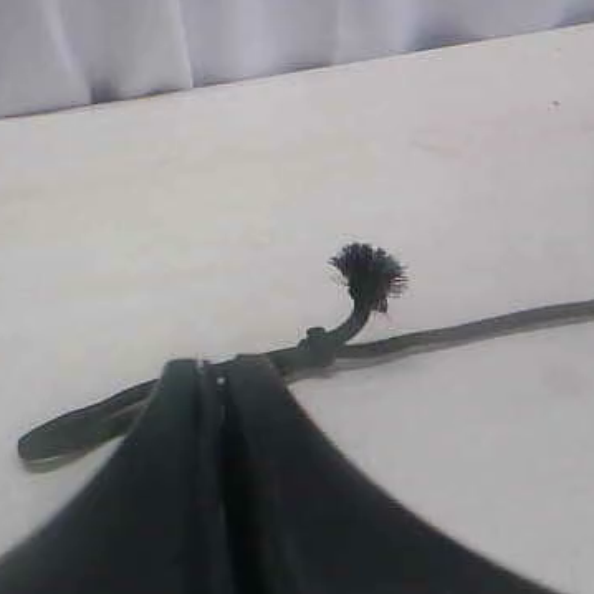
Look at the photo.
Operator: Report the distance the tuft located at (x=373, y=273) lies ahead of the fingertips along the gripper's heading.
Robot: 11.7 inches
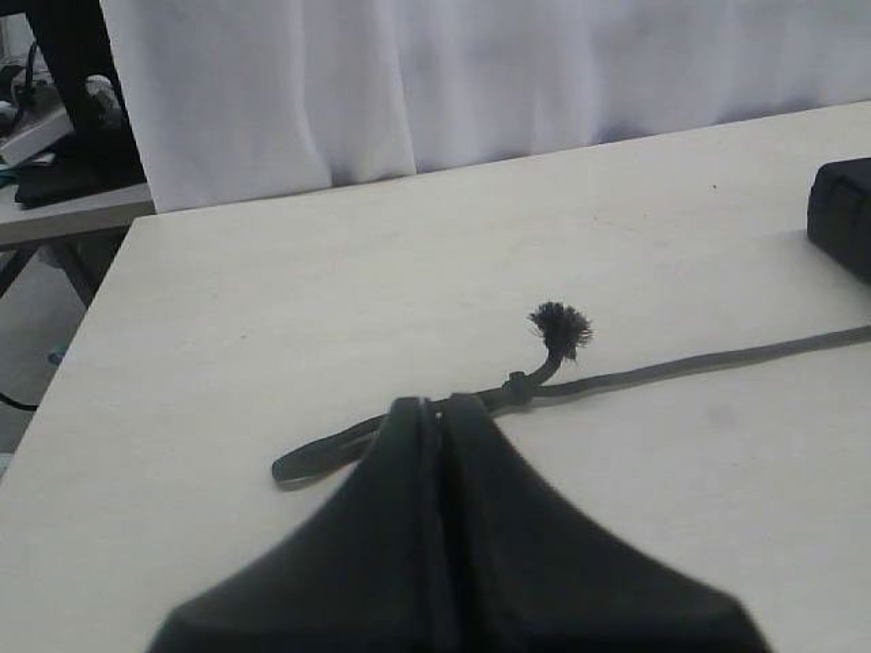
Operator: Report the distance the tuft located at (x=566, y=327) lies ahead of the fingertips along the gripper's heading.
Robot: 11.5 inches
